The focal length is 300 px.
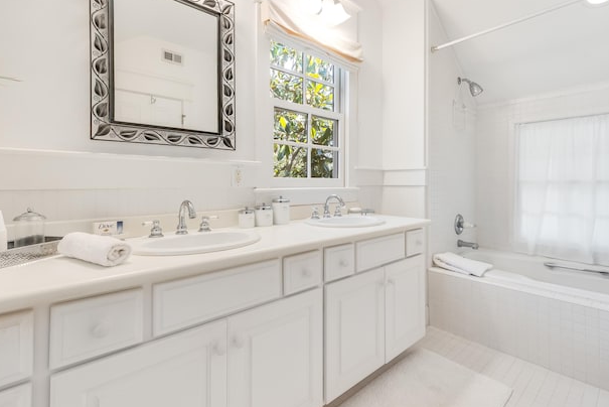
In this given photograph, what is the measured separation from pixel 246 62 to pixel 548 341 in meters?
2.36

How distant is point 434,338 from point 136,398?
1951mm

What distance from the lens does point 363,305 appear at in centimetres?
146

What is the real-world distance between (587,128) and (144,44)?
3.07m

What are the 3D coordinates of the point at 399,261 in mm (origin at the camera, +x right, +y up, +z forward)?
(525, -321, 1667)

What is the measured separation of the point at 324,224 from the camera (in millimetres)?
1640

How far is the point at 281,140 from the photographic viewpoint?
6.18 feet

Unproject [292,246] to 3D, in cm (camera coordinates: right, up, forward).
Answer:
(-4, -16, 111)

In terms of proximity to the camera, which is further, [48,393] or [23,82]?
[23,82]

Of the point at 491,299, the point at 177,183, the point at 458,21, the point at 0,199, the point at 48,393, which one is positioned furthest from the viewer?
the point at 458,21

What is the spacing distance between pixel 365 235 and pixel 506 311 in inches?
49.7

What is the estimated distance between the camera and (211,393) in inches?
37.2

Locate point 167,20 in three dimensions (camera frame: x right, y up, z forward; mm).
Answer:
(-617, 825, 1397)

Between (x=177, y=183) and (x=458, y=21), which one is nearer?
(x=177, y=183)

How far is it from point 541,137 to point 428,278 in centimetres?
160

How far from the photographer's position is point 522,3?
2.07 m

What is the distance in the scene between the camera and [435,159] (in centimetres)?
237

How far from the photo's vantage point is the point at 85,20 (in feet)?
3.93

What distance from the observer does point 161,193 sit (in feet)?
4.54

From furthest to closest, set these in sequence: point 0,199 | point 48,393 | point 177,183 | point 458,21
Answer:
point 458,21 > point 177,183 > point 0,199 > point 48,393

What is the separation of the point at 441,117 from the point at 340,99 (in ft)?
2.85

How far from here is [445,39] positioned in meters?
2.50

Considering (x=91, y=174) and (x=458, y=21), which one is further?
(x=458, y=21)
